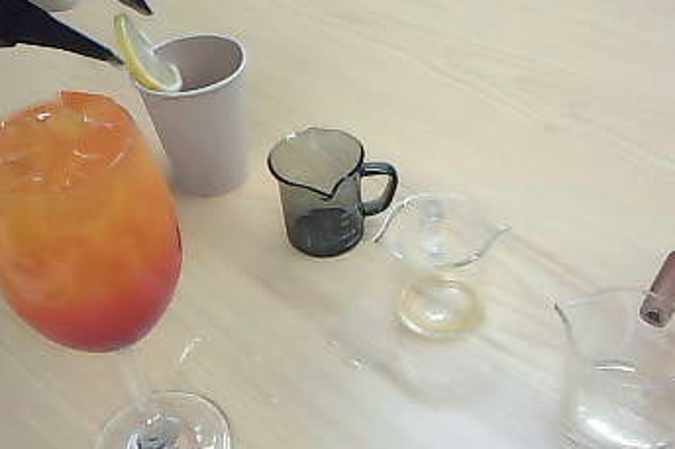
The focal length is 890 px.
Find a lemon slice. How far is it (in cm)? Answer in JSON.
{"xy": [152, 71], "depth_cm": 58.6}
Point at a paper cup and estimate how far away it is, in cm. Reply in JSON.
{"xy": [201, 118], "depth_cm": 59.0}
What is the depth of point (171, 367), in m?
0.508
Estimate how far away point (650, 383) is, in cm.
45.5
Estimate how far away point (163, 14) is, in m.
0.844
